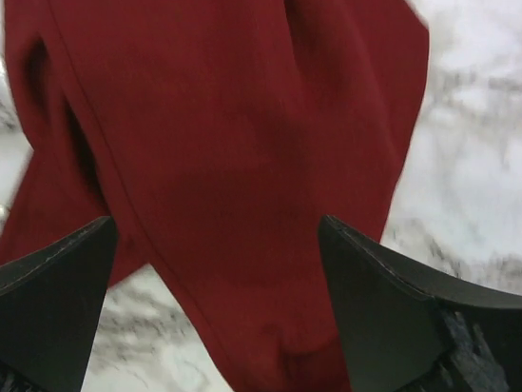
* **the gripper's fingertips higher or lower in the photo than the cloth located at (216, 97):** lower
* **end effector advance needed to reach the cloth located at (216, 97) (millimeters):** 80
